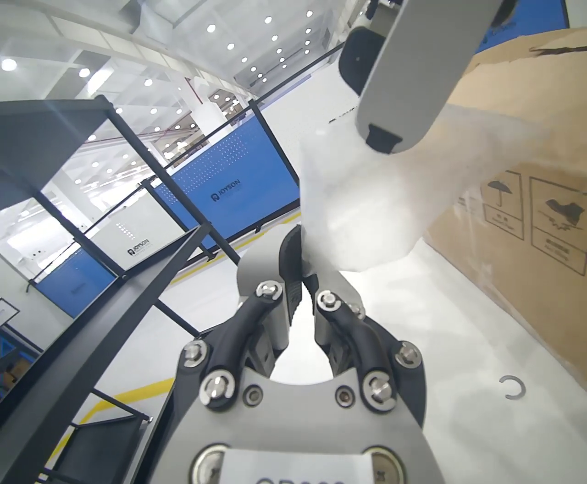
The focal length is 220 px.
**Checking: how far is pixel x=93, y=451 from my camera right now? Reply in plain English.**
Pixel x=93, y=451 sits 100.7 cm from the camera.

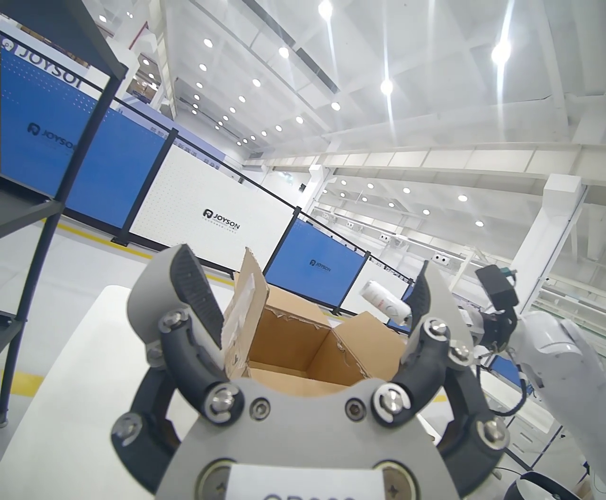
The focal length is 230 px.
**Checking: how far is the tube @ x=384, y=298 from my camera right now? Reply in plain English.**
The tube @ x=384, y=298 sits 40.3 cm from the camera.

